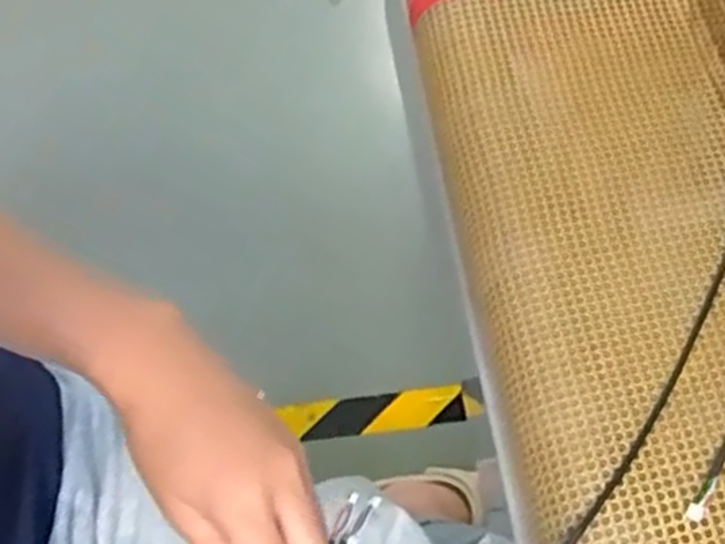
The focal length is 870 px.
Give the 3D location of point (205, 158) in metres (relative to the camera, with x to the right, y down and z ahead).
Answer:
(-0.388, -0.292, 2.317)

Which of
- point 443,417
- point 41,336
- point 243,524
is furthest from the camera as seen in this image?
point 443,417

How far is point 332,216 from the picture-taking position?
2.260 metres

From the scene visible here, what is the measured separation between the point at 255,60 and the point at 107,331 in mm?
1972

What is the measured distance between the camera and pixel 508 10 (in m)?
0.503

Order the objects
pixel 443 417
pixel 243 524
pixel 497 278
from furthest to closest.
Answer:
pixel 443 417
pixel 497 278
pixel 243 524

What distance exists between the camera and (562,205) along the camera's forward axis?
449 millimetres

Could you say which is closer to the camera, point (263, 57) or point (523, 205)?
point (523, 205)

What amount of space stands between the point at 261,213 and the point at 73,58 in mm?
586

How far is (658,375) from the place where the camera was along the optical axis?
0.399 m

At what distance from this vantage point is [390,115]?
86.92 inches

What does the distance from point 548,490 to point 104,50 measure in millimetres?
2135

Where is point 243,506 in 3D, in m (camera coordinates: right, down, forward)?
(-0.043, 0.089, 0.344)

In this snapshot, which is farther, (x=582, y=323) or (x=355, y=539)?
(x=355, y=539)

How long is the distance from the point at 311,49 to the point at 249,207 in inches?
16.92

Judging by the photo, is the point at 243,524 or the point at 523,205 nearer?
the point at 243,524

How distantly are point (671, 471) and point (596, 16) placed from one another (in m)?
0.273

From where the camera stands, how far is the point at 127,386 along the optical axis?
36.6 cm

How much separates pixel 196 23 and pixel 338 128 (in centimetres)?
42.4

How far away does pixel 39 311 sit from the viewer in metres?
0.375

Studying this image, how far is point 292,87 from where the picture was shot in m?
2.253

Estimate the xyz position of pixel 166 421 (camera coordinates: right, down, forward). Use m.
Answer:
(-0.075, 0.059, 0.359)

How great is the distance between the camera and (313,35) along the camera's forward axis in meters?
2.221
